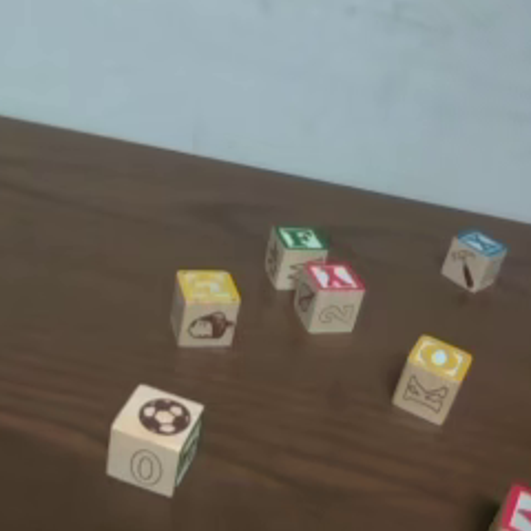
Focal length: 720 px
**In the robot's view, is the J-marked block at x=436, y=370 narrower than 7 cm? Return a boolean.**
true

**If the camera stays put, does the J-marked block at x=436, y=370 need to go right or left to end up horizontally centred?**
left

